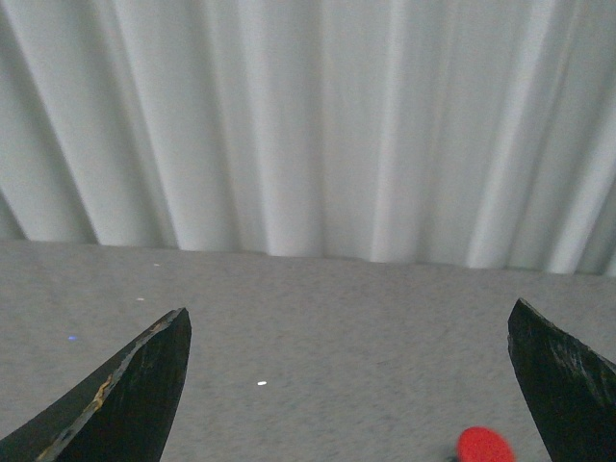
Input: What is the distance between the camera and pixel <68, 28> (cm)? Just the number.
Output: 48.8
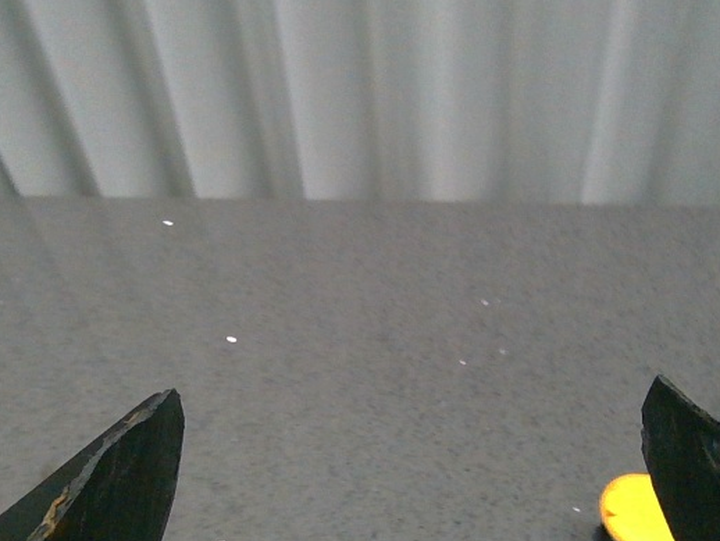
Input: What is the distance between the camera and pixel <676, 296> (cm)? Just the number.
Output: 44.9
